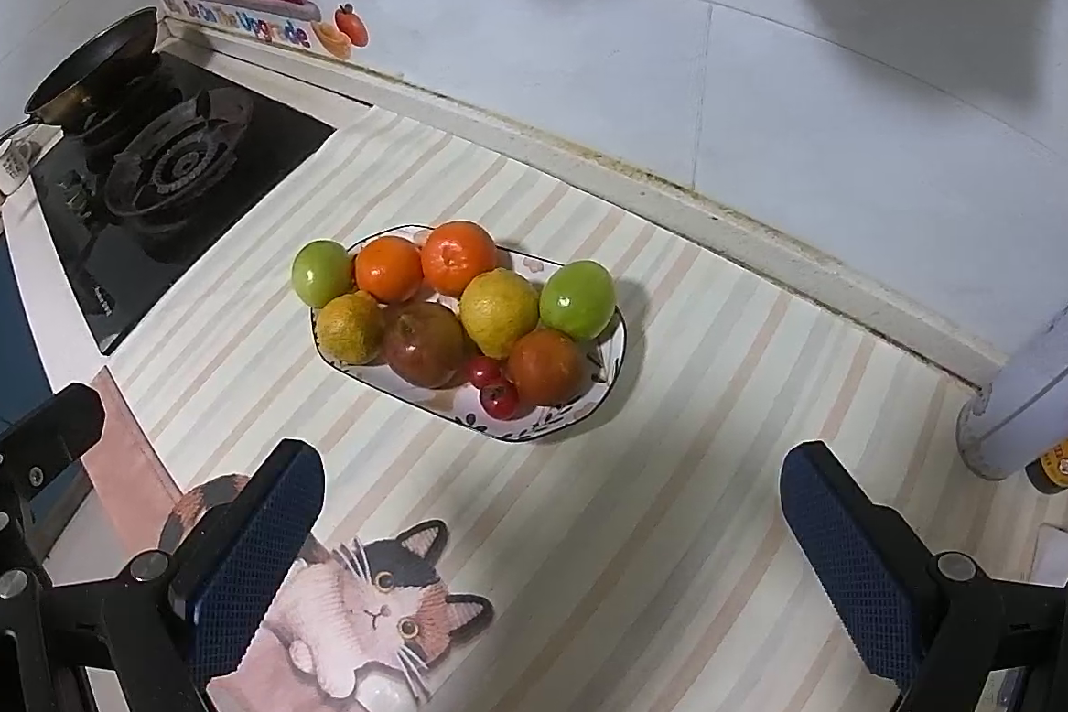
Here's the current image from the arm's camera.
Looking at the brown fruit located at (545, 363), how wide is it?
5.1 cm

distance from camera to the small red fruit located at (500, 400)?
39.8 cm

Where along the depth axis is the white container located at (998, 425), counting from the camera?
31.0 cm

